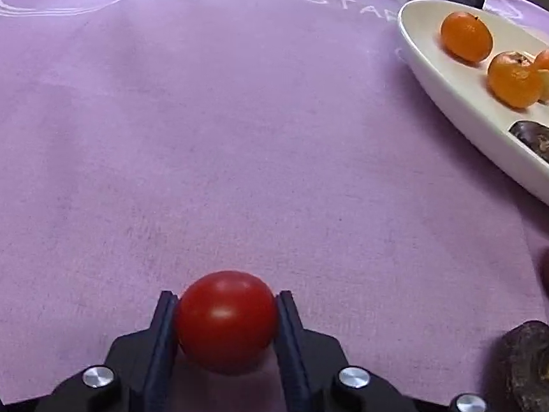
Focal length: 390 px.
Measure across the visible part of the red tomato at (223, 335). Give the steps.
Real span ≈ 3.1 cm
Edge pixels: (217, 373), (236, 270)
Apparent span = √((236 - 217)² + (373 - 270)²) = 105 px
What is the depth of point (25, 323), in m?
0.119
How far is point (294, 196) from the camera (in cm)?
16.1
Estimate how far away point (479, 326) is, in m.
0.125
